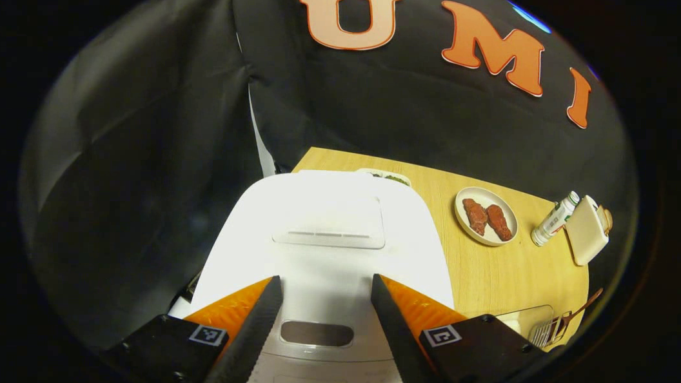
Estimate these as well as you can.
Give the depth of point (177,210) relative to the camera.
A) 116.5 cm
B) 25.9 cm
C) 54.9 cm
C)
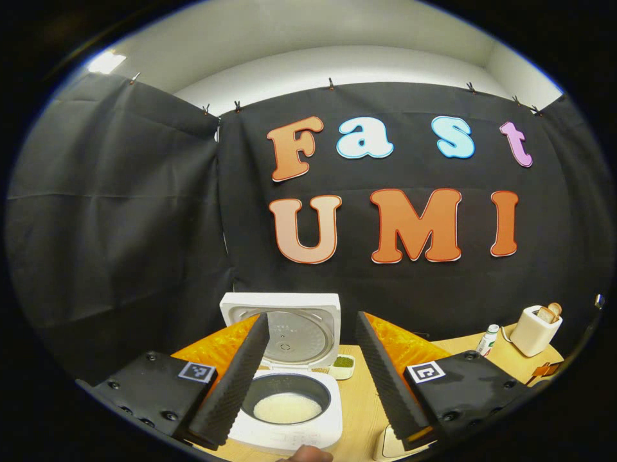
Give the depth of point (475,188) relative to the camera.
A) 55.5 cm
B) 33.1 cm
A)
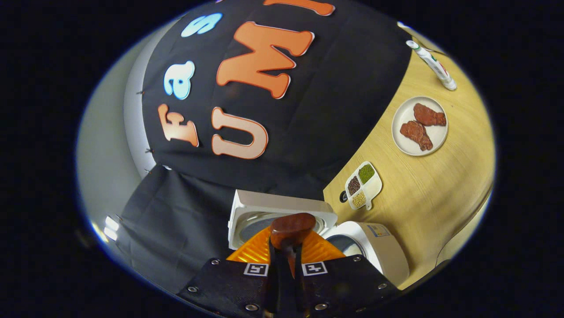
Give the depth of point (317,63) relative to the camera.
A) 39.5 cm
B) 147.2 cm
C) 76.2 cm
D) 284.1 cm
A)
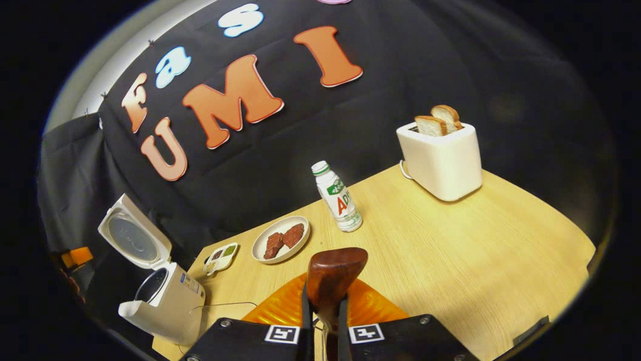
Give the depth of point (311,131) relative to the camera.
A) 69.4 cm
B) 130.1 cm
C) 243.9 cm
A)
